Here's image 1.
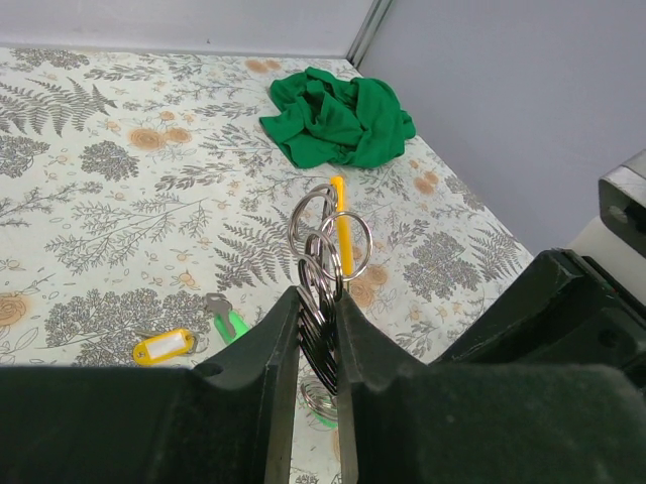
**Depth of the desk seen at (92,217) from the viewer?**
I'd estimate 38.1 cm.

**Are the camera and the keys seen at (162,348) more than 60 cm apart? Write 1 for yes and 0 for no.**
0

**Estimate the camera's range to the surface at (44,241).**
Depth: 34.8 cm.

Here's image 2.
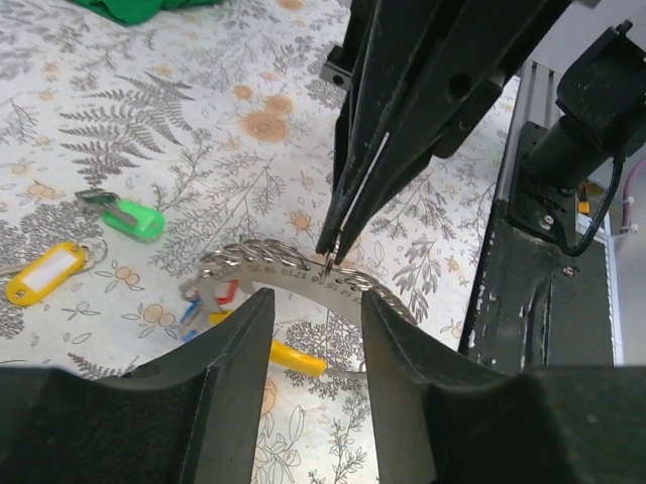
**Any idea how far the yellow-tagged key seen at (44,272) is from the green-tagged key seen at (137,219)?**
approx 6.4 cm

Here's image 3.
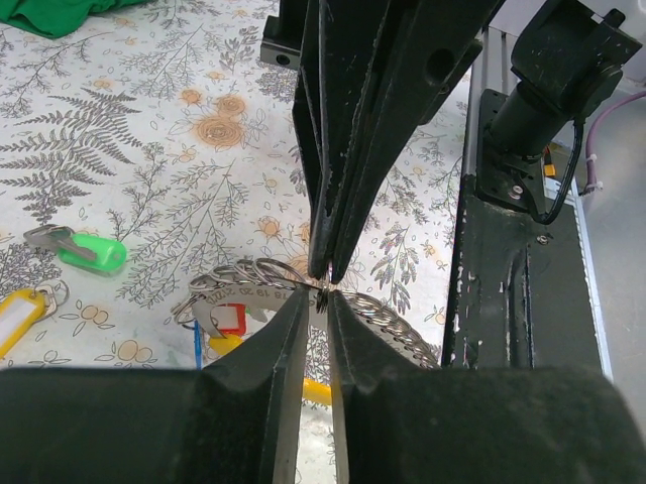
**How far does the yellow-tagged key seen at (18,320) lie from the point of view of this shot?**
Roughly 22.9 cm.

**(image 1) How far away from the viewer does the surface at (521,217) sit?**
The camera is 72.7 cm from the surface at (521,217).

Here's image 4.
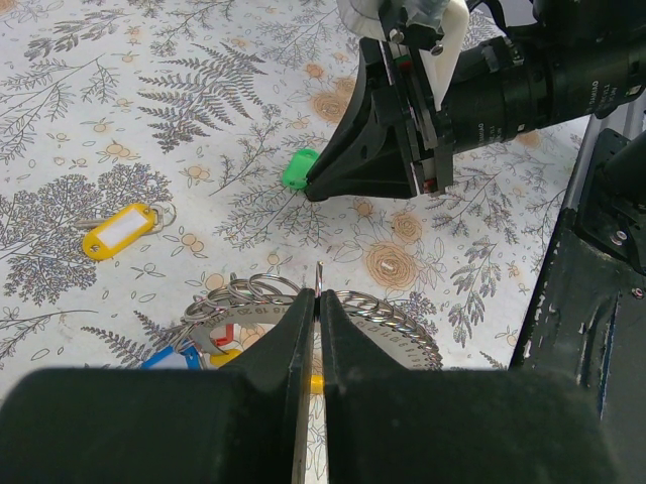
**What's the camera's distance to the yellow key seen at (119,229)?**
Depth: 25.1 cm.

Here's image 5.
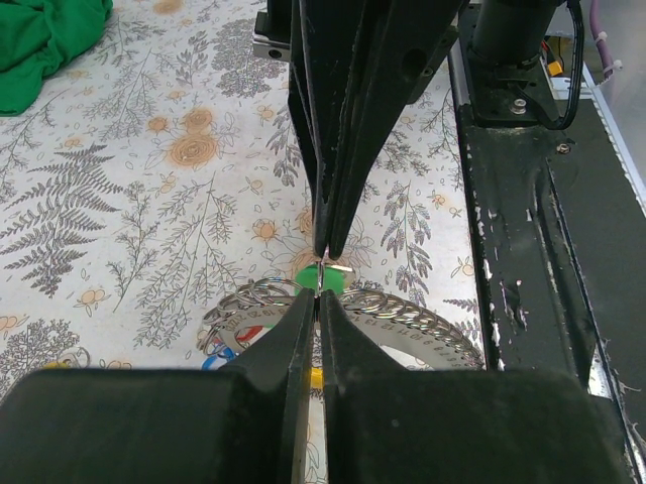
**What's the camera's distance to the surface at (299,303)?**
12.7 cm.

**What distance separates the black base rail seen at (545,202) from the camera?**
I'd say 29.5 cm.

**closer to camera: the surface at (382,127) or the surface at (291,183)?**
That's the surface at (382,127).

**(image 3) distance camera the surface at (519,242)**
I'd estimate 35.6 cm.

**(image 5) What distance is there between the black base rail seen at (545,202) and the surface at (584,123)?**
9.8 cm

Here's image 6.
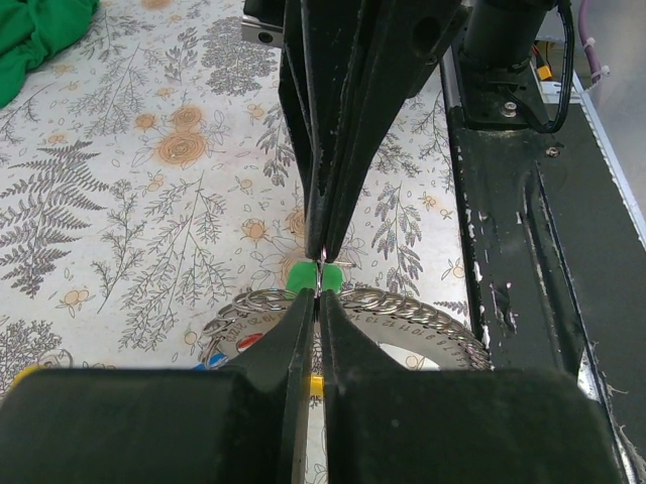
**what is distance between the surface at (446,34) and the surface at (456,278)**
It comes to 16.8 cm.

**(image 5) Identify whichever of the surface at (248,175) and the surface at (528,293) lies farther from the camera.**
It would be the surface at (248,175).

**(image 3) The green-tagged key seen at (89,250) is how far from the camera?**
25.6 cm from the camera.

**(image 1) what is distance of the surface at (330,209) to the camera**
Approximately 17.0 cm.

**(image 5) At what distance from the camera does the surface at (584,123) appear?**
Close to 33.2 cm.

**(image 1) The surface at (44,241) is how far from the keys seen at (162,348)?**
It comes to 14.6 cm.

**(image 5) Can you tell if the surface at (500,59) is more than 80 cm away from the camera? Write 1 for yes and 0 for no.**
0

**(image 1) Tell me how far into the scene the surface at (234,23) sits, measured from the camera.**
It's about 65.8 cm away.

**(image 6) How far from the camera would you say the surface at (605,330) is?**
Its depth is about 23.9 cm.

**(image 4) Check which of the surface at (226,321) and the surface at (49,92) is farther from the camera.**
The surface at (49,92).

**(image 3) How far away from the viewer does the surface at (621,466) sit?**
Maybe 2.9 cm.

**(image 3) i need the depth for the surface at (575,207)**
Roughly 40.4 cm from the viewpoint.

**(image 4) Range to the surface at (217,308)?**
I'd estimate 15.6 cm.

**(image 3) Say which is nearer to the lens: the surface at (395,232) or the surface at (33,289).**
It's the surface at (33,289).

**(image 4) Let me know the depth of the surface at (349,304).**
About 15.9 cm.

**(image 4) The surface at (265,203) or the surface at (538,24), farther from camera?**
The surface at (265,203) is farther.

